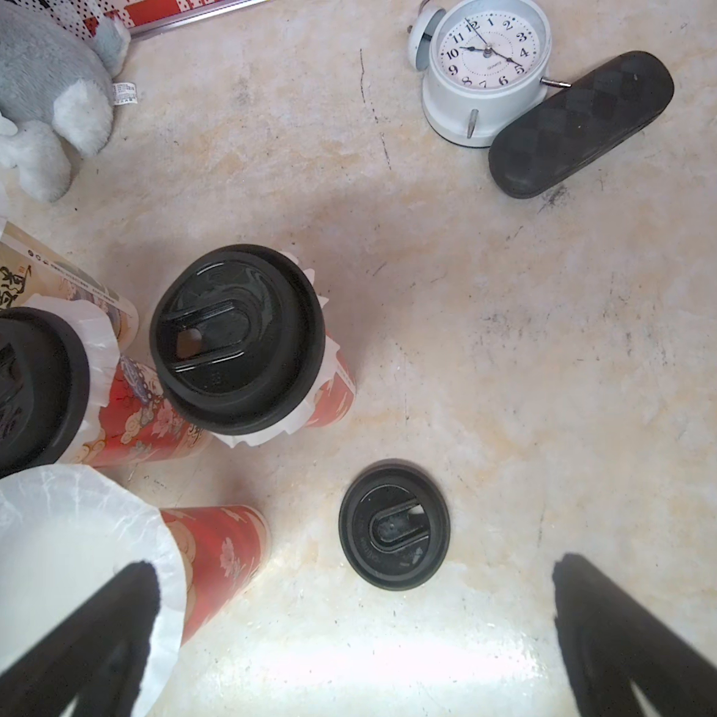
Measured in 3D, the distance from the red milk tea cup at column 225, row 546 to the black case at column 580, row 123 is 41.7 cm.
From the image, the width of the black case is estimated at 6.4 cm.
The z-distance from the camera to the red milk tea cup is 26.6 cm.
Along the camera's viewing axis, the white alarm clock is 36.5 cm out.
